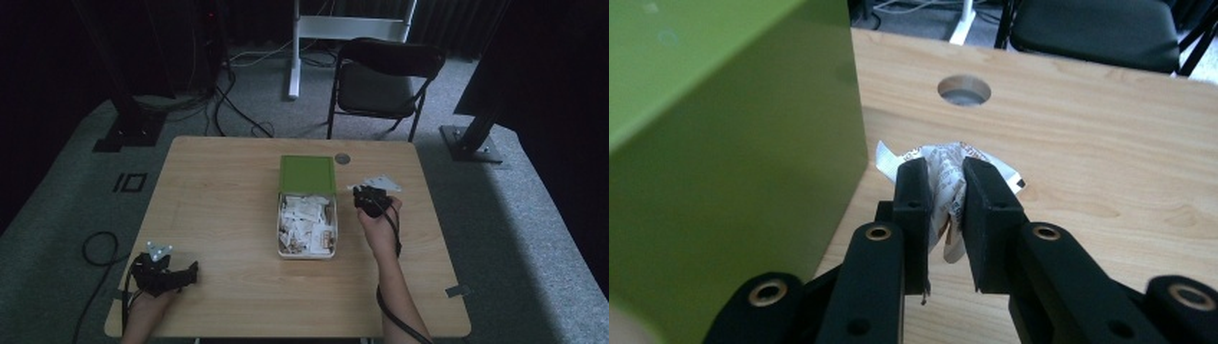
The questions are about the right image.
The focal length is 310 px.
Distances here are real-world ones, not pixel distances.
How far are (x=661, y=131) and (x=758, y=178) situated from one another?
0.134 ft

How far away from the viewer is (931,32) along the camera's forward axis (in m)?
1.71

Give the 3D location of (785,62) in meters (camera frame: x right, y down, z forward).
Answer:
(-0.047, -0.041, 0.115)

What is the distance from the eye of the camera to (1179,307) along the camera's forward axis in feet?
0.18

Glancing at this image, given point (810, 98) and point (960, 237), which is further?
point (810, 98)

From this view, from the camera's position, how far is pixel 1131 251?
0.623ft

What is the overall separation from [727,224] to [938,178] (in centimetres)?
7.3

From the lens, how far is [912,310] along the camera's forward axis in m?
0.17

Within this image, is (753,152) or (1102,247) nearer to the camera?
(753,152)

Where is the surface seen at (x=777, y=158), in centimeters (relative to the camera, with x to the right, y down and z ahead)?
(-5.3, -0.6, 12.3)

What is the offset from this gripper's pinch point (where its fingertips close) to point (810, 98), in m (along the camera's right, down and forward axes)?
(-0.054, -0.041, 0.025)

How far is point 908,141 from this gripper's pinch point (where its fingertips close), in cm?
14.2

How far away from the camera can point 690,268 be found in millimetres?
92

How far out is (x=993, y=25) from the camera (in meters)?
1.76

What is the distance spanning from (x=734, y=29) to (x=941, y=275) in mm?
151

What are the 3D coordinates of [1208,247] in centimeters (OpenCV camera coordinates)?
(18.4, 4.6, 19.3)

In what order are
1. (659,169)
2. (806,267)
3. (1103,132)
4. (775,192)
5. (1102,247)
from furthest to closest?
(1103,132) → (1102,247) → (806,267) → (775,192) → (659,169)

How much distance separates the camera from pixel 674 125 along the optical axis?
0.257ft

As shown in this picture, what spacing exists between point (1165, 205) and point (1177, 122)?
105 mm

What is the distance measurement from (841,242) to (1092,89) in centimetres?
27.3

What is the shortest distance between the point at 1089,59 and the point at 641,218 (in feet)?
2.67

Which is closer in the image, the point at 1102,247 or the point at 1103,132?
the point at 1102,247

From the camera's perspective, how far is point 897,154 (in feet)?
0.79

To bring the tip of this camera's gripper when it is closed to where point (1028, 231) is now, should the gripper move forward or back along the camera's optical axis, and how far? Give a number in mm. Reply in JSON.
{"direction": "back", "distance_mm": 40}

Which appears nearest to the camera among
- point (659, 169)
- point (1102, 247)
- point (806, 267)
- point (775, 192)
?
point (659, 169)

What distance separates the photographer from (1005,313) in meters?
0.17

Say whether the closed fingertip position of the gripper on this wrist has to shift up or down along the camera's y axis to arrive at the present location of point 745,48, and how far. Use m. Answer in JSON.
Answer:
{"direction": "up", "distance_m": 0.047}
